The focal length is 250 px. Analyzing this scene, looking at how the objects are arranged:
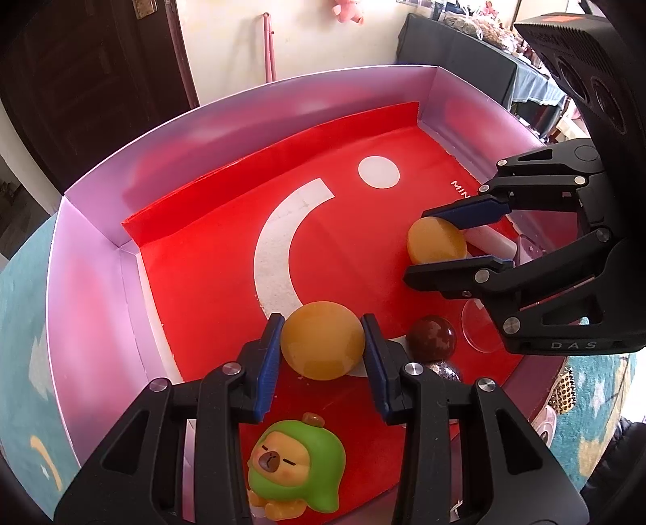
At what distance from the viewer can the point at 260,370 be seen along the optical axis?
0.076 meters

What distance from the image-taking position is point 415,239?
5.20 inches

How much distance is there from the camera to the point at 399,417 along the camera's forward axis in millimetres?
63

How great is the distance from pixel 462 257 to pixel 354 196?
8.1 centimetres

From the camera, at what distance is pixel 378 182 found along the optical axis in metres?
0.169

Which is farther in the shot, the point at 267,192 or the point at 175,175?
the point at 267,192

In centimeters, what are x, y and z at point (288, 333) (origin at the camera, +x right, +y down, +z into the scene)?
(-1.4, 3.3, 10.4)

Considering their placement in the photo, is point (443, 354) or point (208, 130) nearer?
point (443, 354)

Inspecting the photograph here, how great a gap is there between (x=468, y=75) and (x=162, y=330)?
1294 millimetres

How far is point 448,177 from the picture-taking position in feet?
0.574

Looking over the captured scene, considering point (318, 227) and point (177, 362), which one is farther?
point (318, 227)

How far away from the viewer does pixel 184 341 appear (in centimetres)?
11.7

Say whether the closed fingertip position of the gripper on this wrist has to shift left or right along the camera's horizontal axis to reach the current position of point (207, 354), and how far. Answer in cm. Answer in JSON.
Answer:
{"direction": "left", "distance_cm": 6.0}

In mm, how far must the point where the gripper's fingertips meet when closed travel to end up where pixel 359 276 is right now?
33

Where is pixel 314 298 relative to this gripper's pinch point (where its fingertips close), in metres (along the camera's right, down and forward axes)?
(-0.003, -0.013, 0.001)

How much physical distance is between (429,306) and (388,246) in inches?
1.73

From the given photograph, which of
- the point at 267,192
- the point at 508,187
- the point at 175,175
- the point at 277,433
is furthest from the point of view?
the point at 267,192

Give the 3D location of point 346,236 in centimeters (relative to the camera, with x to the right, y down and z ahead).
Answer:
(1.5, -1.3, 15.0)

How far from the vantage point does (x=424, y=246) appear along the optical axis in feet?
0.426

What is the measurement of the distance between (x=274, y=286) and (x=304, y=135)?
0.329 feet

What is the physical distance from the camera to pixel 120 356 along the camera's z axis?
0.307ft

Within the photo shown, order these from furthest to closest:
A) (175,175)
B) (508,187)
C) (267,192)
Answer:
(267,192) > (175,175) > (508,187)

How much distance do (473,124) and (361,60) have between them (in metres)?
1.213

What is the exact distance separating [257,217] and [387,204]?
0.086 metres

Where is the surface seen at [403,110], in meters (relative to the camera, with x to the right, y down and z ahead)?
(0.071, -0.126, 0.179)

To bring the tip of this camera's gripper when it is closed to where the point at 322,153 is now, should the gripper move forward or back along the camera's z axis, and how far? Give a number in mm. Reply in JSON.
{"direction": "forward", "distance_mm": 41}

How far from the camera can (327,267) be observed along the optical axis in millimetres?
140
